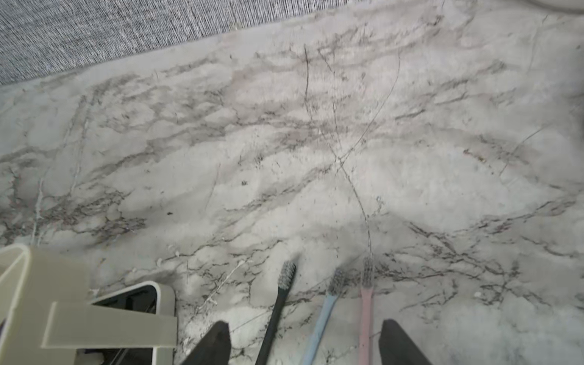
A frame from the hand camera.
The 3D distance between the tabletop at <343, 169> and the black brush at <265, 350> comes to 6.4 in.
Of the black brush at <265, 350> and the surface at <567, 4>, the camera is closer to the black brush at <265, 350>.
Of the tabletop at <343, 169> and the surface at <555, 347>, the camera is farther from the tabletop at <343, 169>.
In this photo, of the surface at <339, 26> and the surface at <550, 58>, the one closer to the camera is the surface at <550, 58>.
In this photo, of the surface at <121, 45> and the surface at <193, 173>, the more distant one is the surface at <121, 45>.
